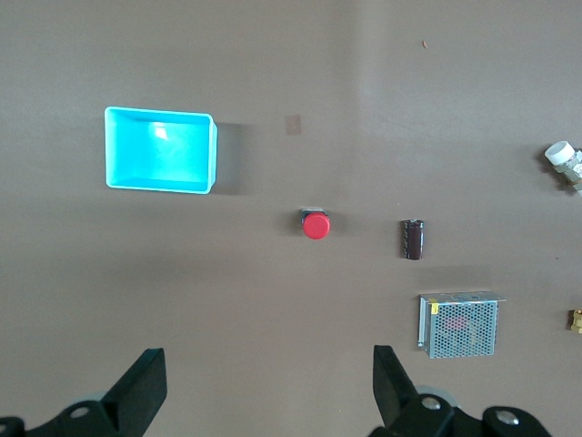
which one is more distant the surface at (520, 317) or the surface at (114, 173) the surface at (520, 317)
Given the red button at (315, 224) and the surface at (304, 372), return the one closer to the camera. the red button at (315, 224)
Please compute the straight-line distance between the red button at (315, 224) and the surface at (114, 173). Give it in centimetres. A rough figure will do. approximately 29 cm
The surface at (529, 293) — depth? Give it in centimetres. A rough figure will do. approximately 61 cm
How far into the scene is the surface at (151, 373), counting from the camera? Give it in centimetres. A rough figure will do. approximately 14 cm
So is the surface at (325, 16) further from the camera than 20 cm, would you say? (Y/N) Y
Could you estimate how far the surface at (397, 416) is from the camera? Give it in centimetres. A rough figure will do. approximately 11 cm
